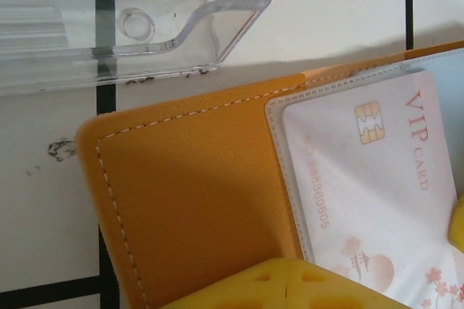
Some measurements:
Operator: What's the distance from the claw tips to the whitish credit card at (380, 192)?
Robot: Approx. 3.6 centimeters.
